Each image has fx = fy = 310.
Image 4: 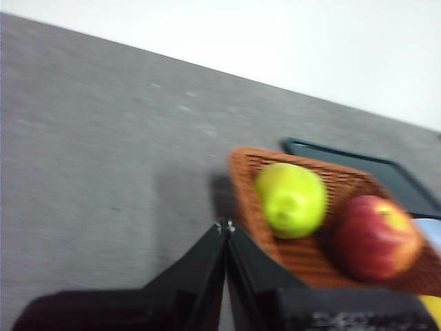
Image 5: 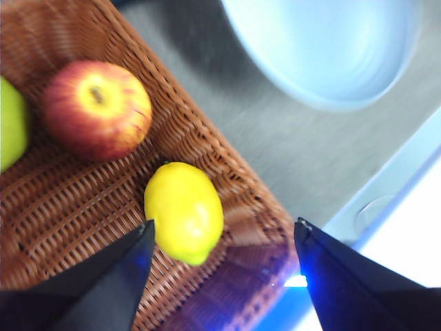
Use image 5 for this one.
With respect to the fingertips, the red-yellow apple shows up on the left side of the frame.
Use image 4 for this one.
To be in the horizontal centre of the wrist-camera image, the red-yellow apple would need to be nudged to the left.
